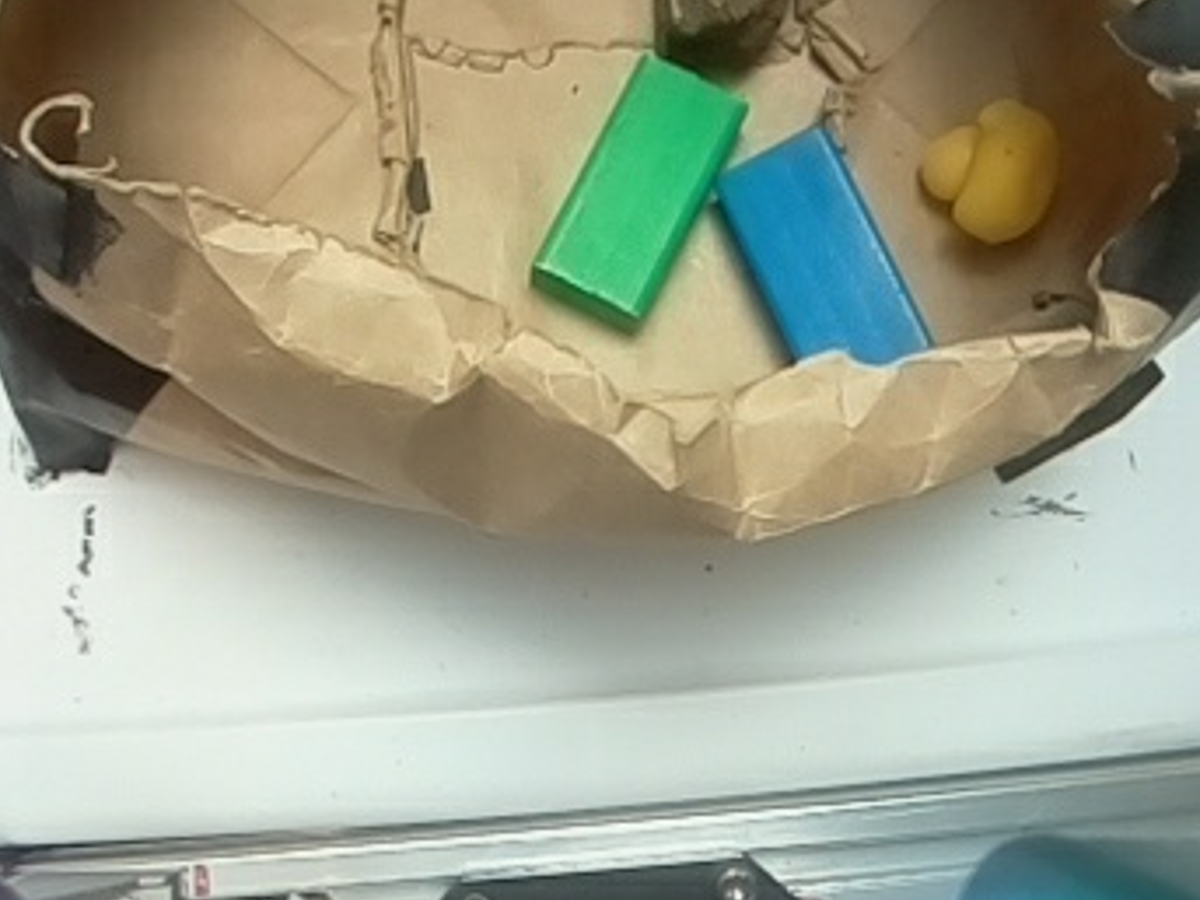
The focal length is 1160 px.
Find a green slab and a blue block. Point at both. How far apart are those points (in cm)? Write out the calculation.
Green slab: at (638, 190), depth: about 27.9 cm
Blue block: at (820, 246), depth: about 27.3 cm
Gap in the image plane: about 4.5 cm
Depth gap = 27.9 - 27.3 = 0.6 cm
Distance = sqrt(gap in the image plane^2 + depth gap^2) = sqrt(4.5^2 + 0.6^2) = 4.5 cm
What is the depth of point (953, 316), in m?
0.285
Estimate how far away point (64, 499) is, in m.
0.290
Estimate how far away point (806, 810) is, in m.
0.281
